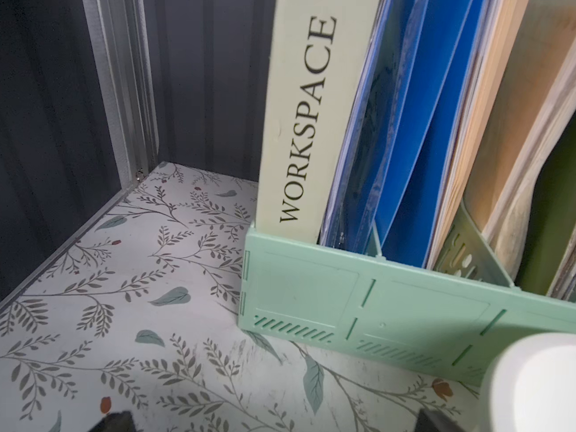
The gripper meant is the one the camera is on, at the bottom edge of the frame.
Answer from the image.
### how much distance between gripper fingers and the mint-green file holder near [375, 296]
12.1 cm.

